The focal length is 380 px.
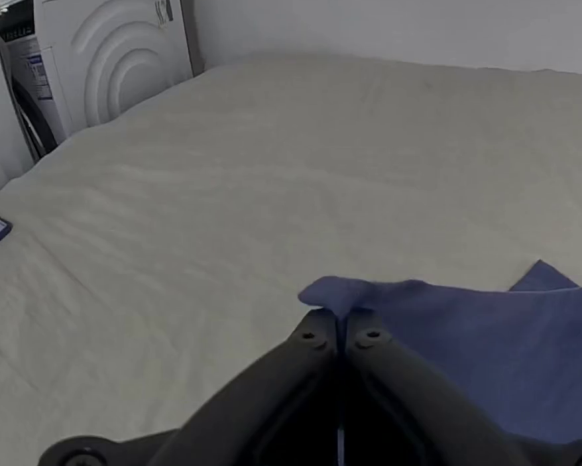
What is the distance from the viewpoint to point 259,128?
63.4 centimetres

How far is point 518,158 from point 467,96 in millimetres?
277

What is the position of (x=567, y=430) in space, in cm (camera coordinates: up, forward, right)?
(-15.0, 19.3, 17.8)

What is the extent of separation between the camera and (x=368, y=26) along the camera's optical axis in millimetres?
996

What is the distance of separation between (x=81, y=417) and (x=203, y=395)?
0.11 meters

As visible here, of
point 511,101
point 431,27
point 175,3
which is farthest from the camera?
point 175,3

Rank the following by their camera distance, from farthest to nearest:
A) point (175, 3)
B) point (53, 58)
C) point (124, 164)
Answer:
point (175, 3) > point (53, 58) > point (124, 164)

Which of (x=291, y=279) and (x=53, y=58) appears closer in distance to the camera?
(x=291, y=279)

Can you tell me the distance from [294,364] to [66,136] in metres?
0.93

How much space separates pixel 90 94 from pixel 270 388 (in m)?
0.98

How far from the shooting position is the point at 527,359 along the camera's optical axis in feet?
0.77

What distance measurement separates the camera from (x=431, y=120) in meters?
0.60

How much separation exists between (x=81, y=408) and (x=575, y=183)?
0.60m

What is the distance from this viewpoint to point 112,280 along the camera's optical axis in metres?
0.39

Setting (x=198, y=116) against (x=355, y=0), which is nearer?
(x=198, y=116)

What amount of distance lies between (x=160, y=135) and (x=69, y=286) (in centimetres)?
36.1

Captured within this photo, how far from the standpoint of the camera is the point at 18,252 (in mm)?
428

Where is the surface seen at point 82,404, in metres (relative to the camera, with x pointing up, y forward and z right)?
(-0.153, 0.275, -0.177)

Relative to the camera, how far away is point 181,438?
0.06 meters

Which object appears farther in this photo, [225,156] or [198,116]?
[198,116]

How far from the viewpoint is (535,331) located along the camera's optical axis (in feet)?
0.80

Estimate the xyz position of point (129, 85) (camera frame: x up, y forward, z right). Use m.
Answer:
(0.388, 0.944, -0.466)

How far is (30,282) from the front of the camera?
0.39 metres
